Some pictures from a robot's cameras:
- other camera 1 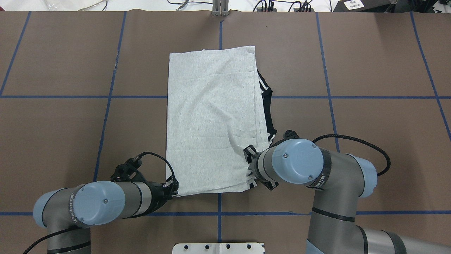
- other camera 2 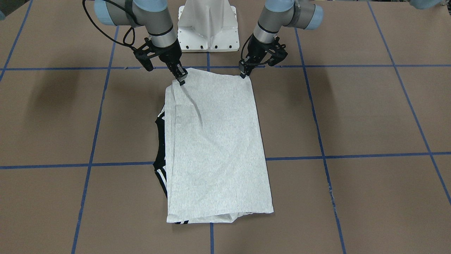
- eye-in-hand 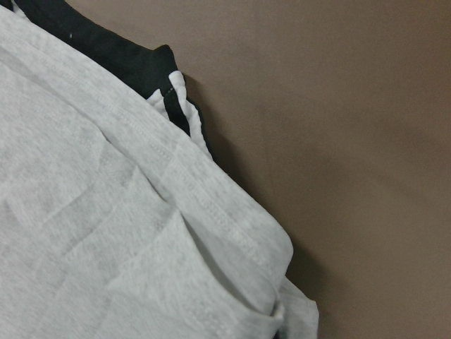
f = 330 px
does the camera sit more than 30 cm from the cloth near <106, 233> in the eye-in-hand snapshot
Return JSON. {"answer": false}
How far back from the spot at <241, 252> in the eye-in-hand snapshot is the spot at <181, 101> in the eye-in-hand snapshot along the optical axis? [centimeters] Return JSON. {"answer_cm": 2.9}
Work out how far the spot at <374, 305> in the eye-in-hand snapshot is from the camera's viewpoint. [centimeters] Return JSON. {"answer_cm": 19.8}
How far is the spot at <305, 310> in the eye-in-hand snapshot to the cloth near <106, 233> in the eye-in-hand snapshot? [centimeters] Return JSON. {"answer_cm": 13.7}
